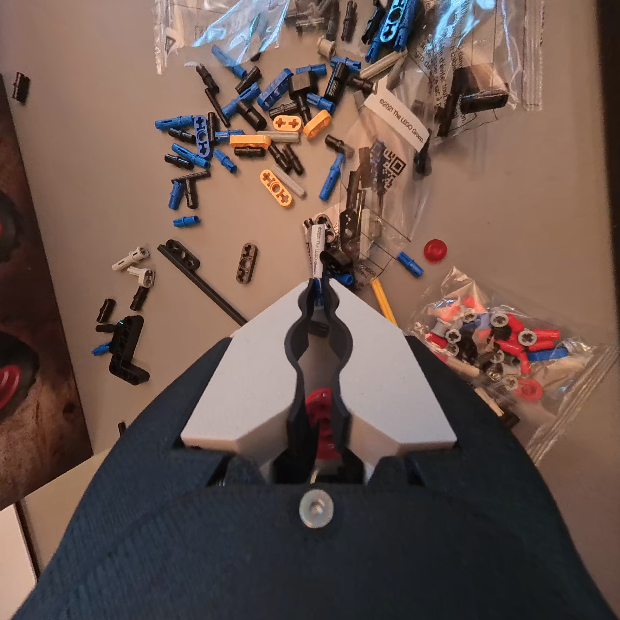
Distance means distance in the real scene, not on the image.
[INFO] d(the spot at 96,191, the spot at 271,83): 12.8cm
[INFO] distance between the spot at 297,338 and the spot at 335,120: 12.2cm
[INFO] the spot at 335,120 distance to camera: 15.0cm
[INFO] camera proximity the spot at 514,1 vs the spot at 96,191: the spot at 514,1
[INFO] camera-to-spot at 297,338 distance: 10.1cm
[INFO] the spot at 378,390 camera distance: 7.5cm
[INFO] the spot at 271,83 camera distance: 15.1cm
